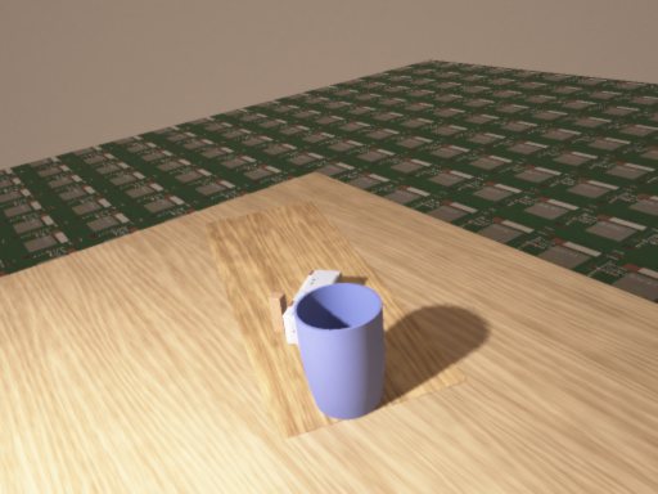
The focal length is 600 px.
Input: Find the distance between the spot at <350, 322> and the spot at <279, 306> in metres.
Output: 0.134
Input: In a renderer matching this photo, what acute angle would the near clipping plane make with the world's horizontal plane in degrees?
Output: 64
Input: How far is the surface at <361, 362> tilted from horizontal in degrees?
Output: 88
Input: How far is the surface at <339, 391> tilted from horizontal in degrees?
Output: 85
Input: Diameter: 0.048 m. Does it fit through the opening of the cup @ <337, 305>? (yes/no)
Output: Yes
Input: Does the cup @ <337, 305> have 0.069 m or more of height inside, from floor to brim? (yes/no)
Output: Yes
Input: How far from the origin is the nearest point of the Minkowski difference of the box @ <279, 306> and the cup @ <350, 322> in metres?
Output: 0.111
